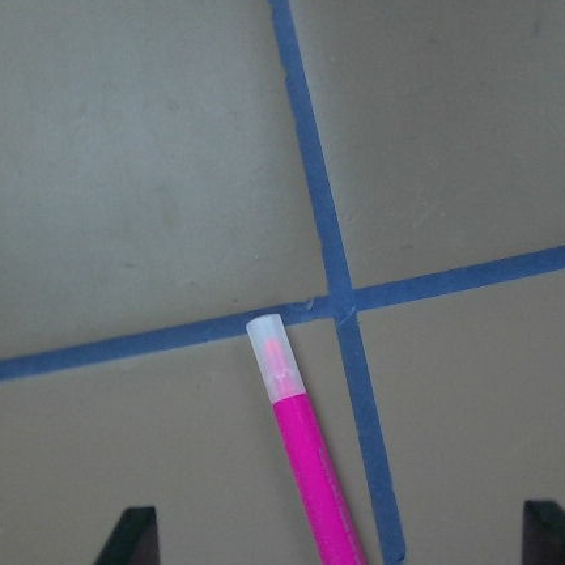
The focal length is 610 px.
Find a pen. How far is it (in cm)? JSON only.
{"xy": [328, 515], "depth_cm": 23.7}
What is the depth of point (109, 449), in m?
0.260
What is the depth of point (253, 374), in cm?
26.0
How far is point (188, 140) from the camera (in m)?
0.286
